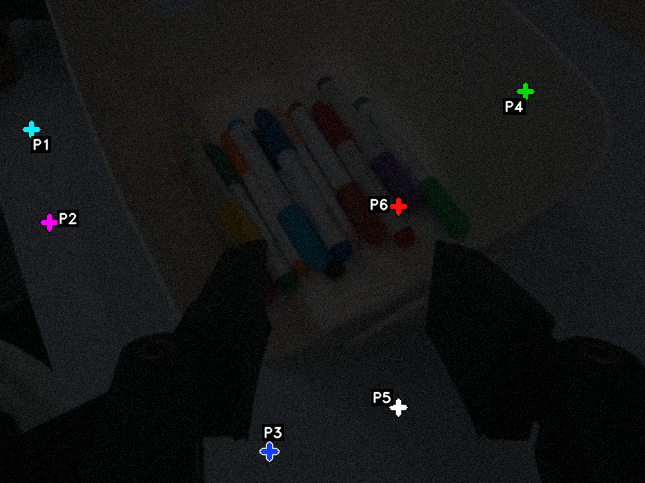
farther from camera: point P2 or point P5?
point P2
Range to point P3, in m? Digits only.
0.268
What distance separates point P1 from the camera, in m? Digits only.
0.382
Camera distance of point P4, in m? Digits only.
0.210
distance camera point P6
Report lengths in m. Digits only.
0.309
